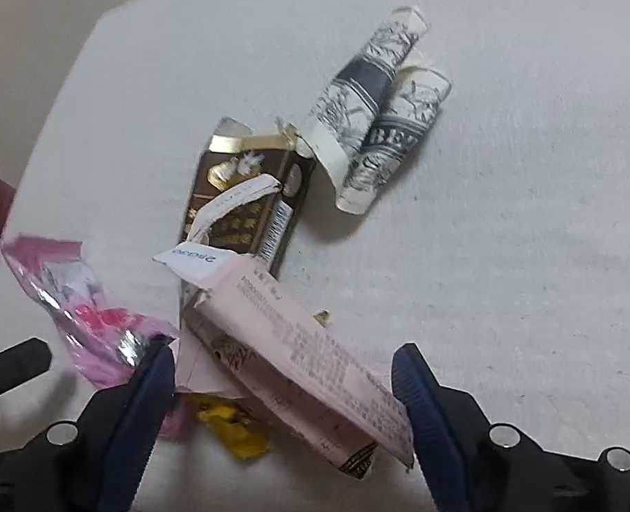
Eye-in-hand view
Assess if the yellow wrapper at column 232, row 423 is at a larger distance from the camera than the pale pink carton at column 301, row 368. Yes
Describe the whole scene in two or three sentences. A crumpled pile of used packaging lies on a white surface, including a pale pink carton, a dark brown box with gold markings, a shiny pink wrapper and a bit of yellow wrapping. Beside the brown box are two rolled pieces of paper printed in black and white. Dark gripper fingers reach in from the bottom of the view, on either side of the pink carton.
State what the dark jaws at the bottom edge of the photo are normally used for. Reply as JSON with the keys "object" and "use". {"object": "gripper jaws", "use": "grasping and holding objects so they can be picked up and moved"}
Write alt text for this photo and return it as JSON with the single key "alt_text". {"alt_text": "Dark gripper fingers around a pale pink carton, among discarded wrappers, a brown box and rolled printed paper on a white surface."}
